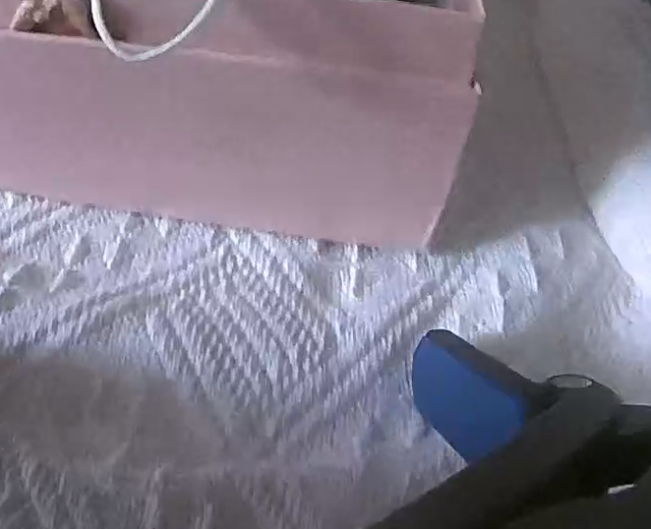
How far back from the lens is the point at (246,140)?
Its depth is about 147 millimetres.
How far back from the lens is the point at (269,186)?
Its depth is about 157 millimetres.
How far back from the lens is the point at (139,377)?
Its depth is about 141 millimetres.
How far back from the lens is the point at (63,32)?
Its depth is about 130 millimetres.
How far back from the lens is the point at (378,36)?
Its depth is about 129 millimetres.
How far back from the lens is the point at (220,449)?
Its depth is about 134 millimetres.
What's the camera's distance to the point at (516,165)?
Roughly 198 millimetres from the viewpoint.
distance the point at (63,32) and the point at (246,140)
Straight line: 43 millimetres.
